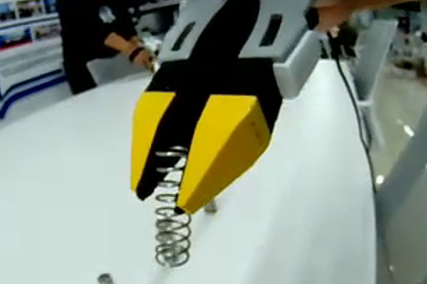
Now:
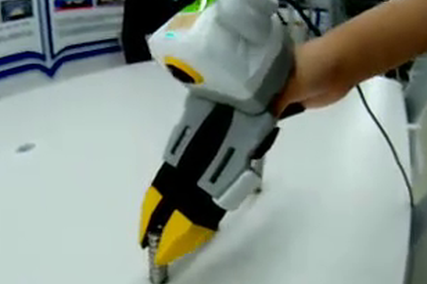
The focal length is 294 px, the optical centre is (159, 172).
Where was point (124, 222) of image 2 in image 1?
[91, 263]
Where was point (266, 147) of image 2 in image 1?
moved
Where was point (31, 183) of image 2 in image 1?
out of view
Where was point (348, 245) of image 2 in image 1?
[317, 242]
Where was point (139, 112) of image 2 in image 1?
[90, 145]
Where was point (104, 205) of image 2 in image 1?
[70, 249]
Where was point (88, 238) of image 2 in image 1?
out of view
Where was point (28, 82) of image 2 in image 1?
out of view
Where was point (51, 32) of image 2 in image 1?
out of view
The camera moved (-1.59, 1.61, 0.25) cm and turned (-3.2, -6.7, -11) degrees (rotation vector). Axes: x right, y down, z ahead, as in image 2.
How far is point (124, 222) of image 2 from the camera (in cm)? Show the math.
In image 1: (91, 263)
Lens distortion: too large to triangulate
Depth by eye ≈ 32.0 cm
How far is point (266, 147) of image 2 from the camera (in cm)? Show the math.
In image 1: it moved, so can't triangulate
Depth by eye ≈ 18.1 cm
